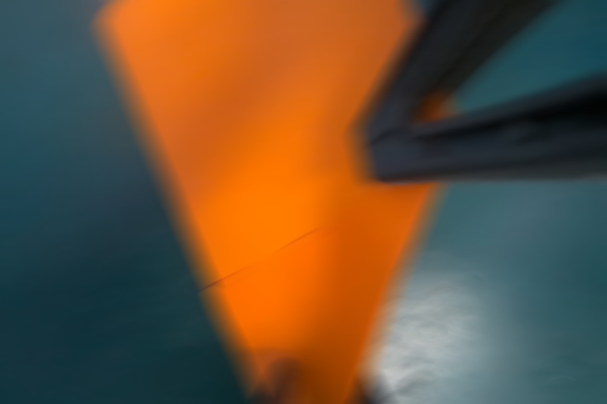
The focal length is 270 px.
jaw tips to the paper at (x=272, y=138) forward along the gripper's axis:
5.3 centimetres
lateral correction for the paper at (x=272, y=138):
left: 1.9 centimetres
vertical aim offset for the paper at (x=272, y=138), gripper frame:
up: 6.1 centimetres
